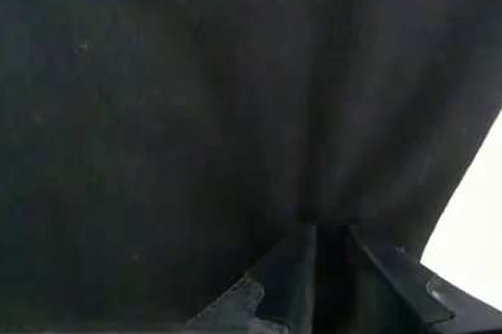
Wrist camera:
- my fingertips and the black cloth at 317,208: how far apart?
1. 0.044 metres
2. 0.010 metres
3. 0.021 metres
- 2
